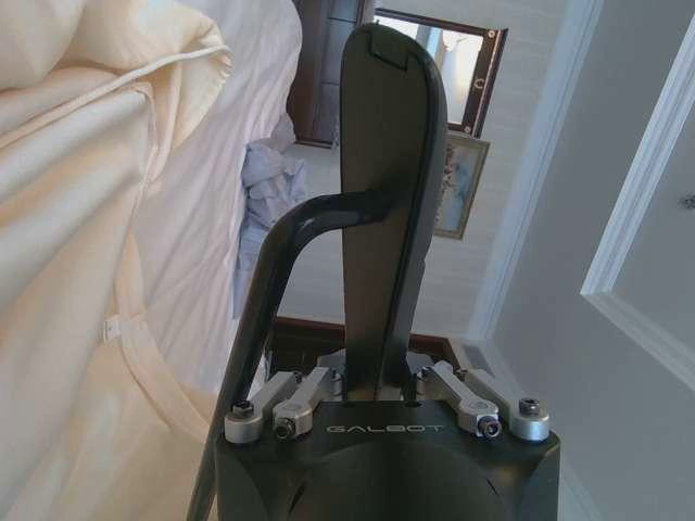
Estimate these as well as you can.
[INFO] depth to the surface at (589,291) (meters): 2.7
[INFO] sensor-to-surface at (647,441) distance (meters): 2.1
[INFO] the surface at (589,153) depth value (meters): 2.9
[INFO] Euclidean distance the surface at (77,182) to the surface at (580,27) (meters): 3.7
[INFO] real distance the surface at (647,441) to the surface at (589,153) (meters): 1.8
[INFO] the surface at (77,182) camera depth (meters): 0.2
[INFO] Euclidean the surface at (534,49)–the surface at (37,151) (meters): 3.6
